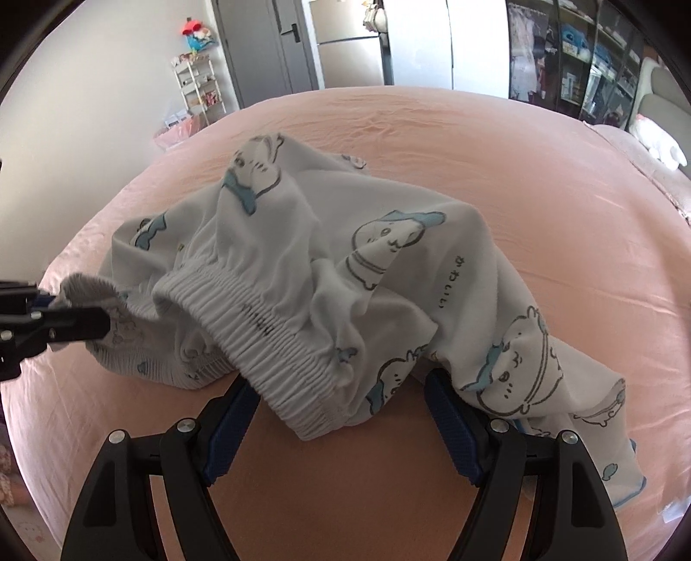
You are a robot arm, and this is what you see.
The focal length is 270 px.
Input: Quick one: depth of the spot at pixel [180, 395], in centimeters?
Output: The camera is 12.7 centimeters from the spot at pixel [180, 395].
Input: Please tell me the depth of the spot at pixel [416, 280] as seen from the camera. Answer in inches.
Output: It's 3.8 inches away.
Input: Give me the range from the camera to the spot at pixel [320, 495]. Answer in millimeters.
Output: Approximately 92 millimeters.
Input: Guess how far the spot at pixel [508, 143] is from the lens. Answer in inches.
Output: That's 12.6 inches.
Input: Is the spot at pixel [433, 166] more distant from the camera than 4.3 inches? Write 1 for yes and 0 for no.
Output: 1
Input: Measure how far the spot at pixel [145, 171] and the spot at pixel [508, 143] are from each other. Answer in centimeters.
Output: It's about 84.7 centimeters.
